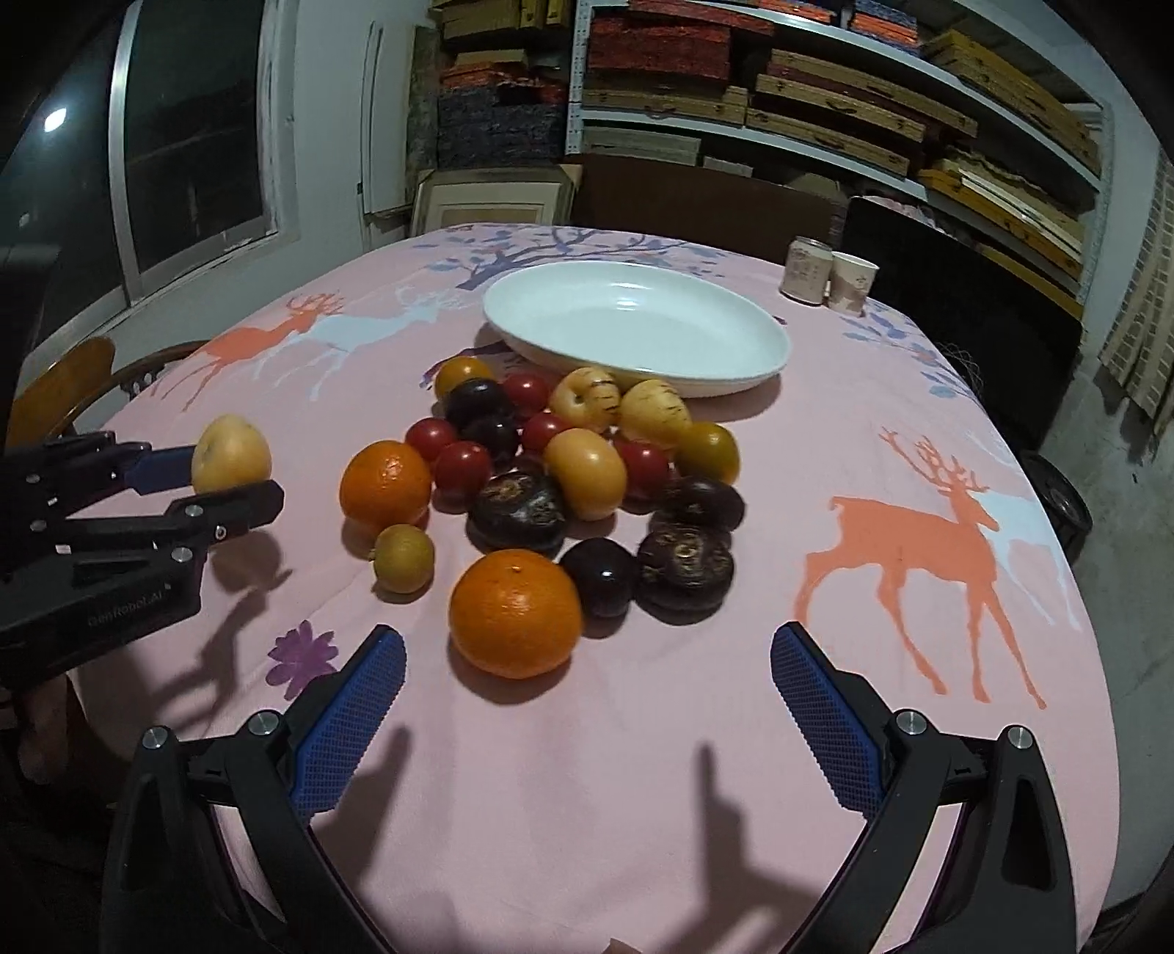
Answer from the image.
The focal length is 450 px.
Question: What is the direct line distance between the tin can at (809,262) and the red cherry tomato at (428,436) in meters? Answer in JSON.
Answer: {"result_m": 0.543}

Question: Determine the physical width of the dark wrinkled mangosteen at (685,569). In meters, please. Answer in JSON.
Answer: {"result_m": 0.040}

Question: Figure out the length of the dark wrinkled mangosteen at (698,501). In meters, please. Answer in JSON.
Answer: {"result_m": 0.038}

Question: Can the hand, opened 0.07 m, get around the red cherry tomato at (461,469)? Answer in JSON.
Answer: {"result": true}

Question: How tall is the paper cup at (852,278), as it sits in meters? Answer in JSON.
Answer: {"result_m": 0.078}

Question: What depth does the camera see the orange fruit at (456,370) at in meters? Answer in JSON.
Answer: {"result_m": 0.256}

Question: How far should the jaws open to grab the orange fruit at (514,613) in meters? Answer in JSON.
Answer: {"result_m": 0.045}

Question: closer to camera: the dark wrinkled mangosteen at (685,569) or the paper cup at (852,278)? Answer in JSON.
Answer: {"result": "dark wrinkled mangosteen"}

